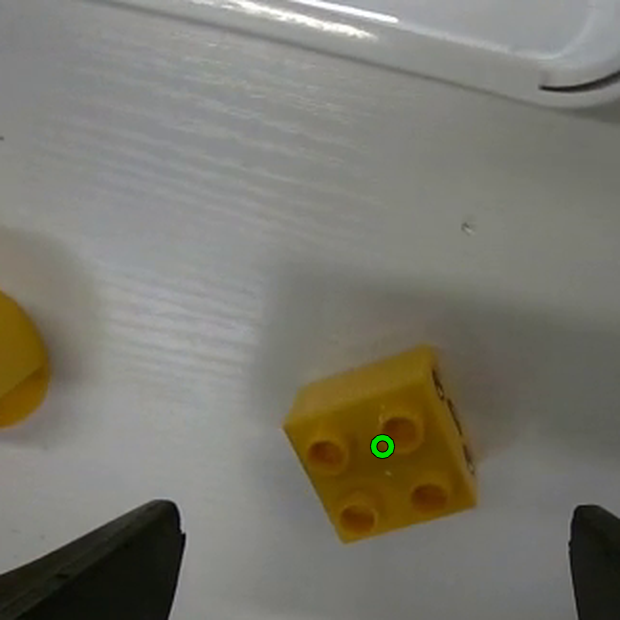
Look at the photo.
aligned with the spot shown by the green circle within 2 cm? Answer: Yes.
